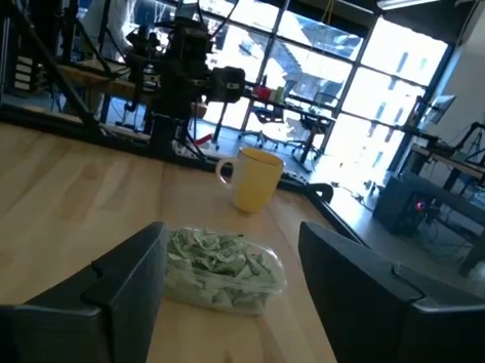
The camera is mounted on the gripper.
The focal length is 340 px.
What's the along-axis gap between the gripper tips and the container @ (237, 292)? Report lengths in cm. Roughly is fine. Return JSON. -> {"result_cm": 19}
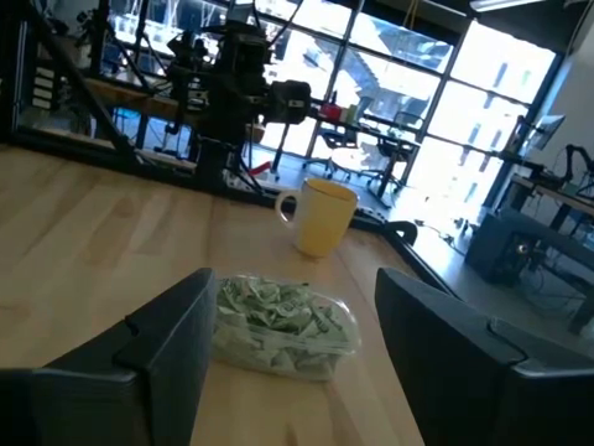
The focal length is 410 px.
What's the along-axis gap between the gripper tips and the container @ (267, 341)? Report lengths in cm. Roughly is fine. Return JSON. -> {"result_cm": 18}
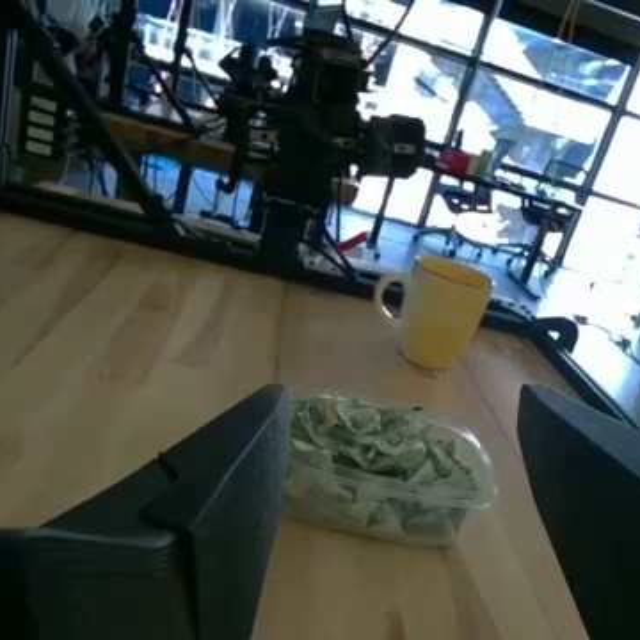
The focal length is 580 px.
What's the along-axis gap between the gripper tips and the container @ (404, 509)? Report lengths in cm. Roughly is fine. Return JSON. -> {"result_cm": 18}
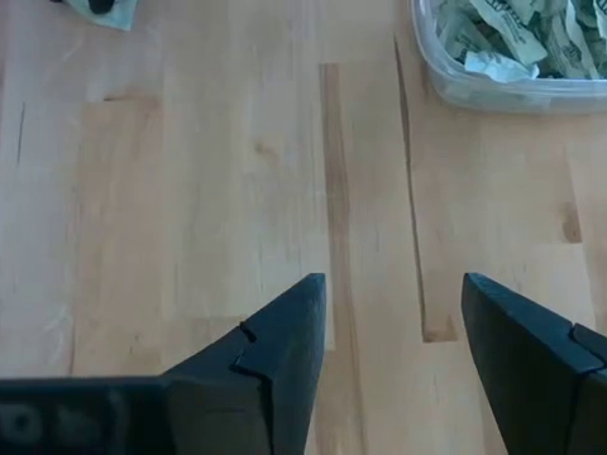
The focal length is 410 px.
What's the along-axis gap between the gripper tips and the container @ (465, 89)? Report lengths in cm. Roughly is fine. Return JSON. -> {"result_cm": 10}
